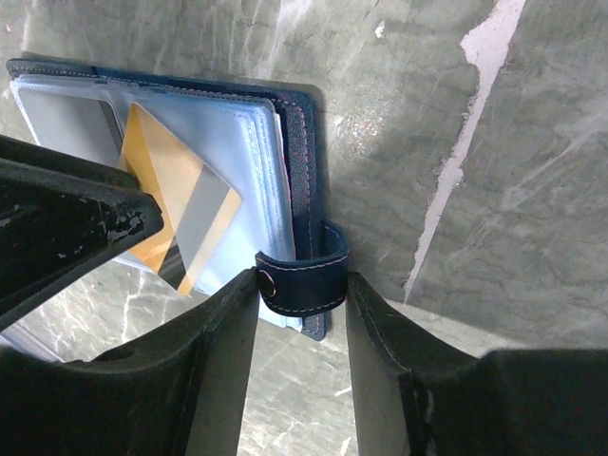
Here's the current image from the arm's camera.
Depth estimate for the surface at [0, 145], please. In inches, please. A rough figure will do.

6 in.

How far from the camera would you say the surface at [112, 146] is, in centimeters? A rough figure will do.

17 cm.

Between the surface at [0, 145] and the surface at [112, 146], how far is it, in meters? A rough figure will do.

0.04 m.

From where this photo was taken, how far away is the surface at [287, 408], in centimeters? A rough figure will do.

24 cm.

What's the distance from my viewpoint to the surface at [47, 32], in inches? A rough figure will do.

7 in.

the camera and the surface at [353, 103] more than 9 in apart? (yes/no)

No.

